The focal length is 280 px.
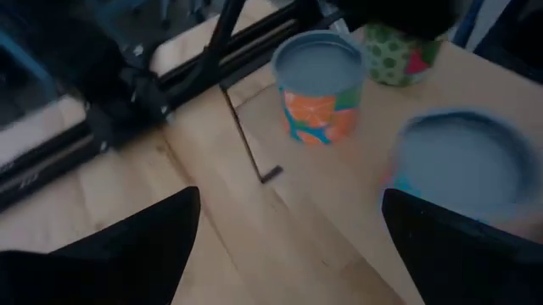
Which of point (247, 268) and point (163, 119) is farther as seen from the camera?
point (163, 119)

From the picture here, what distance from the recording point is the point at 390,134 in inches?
8.08

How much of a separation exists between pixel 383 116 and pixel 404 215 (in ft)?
0.451

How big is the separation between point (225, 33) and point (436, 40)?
308 mm

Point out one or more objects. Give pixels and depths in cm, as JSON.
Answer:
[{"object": "green-patterned can", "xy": [399, 58], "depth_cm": 20.4}]

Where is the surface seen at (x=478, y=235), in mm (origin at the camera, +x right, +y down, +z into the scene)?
(51, 20, 68)

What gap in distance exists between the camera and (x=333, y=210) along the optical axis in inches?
7.18

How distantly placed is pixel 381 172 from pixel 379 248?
0.052 metres

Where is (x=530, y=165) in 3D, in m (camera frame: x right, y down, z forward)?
(0.122, 0.005, 0.129)

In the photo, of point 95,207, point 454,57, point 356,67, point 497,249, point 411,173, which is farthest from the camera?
point 95,207

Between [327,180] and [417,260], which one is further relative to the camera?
[327,180]

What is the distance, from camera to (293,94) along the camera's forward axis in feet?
0.550

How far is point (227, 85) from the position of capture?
1.540 ft

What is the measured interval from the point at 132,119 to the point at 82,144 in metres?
0.102

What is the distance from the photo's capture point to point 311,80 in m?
0.172

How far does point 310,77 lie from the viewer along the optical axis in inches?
6.85

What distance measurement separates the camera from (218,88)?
469 millimetres

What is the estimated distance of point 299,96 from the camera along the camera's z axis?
16.7cm
